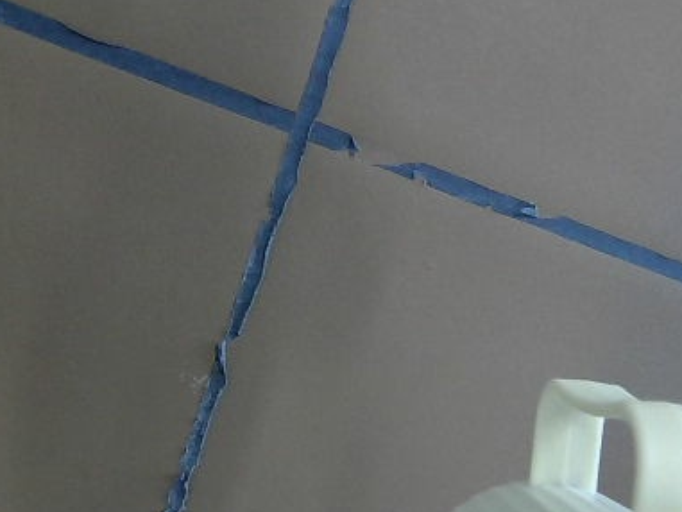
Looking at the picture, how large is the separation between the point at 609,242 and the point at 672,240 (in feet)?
0.121

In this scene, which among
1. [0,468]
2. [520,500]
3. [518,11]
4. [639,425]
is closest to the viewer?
[639,425]

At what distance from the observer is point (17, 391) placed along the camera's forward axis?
14.47 inches

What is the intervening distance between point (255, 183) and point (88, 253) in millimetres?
80

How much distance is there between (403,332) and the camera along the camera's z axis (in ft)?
1.329

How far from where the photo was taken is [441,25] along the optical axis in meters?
0.404

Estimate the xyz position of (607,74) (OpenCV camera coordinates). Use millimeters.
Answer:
(136, -92, 424)

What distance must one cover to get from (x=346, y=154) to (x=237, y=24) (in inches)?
2.97

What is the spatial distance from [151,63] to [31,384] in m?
0.150

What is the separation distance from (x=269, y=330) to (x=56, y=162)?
0.118 m

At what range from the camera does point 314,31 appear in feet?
1.283

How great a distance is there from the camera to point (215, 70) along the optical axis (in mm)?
382

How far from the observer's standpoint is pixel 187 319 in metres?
0.382

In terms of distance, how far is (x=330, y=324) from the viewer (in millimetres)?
397

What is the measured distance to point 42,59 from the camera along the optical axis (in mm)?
366

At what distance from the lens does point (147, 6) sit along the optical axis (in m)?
0.375

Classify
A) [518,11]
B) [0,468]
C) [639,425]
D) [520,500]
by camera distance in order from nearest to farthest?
1. [639,425]
2. [520,500]
3. [0,468]
4. [518,11]

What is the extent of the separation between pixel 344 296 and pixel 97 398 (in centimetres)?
12.1

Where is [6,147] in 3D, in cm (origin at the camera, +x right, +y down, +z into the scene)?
(-14.2, -4.6, 36.4)

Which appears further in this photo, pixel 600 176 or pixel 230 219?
pixel 600 176

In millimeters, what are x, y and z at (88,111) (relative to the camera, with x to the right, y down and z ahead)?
(-109, -62, 371)

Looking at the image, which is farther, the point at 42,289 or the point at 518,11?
the point at 518,11

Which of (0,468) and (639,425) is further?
(0,468)
